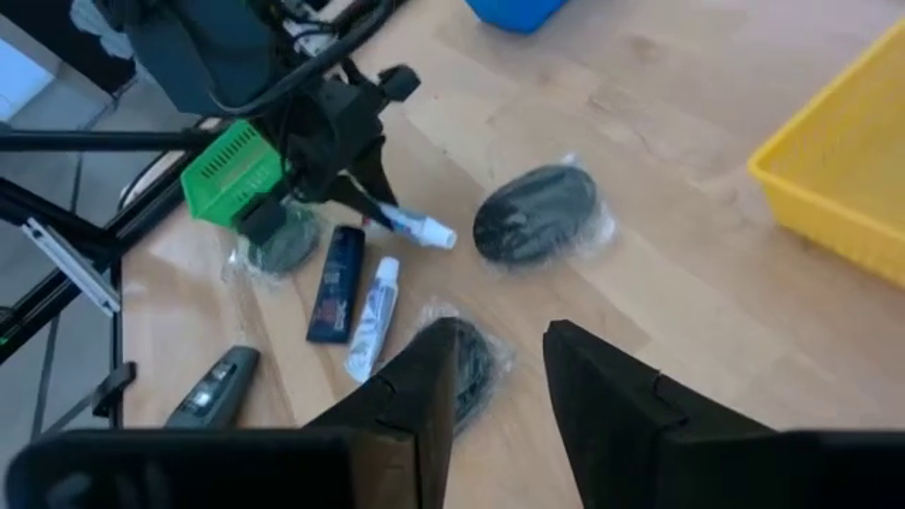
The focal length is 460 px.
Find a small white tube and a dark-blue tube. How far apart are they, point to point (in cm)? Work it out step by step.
Small white tube: pixel (378, 306), depth: about 35.0 cm
Dark-blue tube: pixel (334, 306), depth: about 38.2 cm
Difference across the image: about 4.2 cm
Depth difference = 38.2 - 35.0 = 3.2 cm
Straight-line distance = sqrt(difference across the image^2 + depth difference^2) = sqrt(4.2^2 + 3.2^2) = 5.3 cm
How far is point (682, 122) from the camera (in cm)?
33.2
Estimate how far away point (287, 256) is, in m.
0.456
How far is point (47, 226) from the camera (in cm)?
57.2
